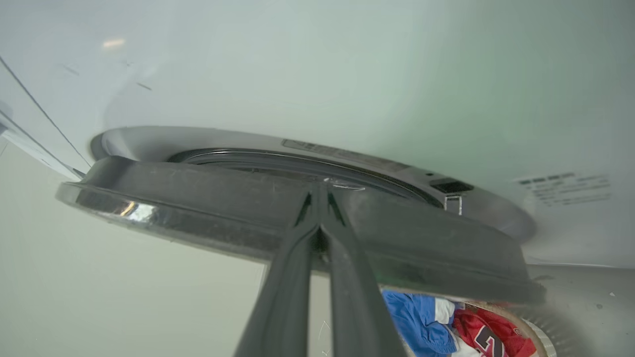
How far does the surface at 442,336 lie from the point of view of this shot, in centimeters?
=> Roughly 48.8 centimeters.
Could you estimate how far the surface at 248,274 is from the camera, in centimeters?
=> Maybe 51.0 centimeters.
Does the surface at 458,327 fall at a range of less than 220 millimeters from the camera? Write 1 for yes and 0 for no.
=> 0
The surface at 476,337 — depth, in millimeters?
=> About 462 millimeters.
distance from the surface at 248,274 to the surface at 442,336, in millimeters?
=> approx 418 millimeters
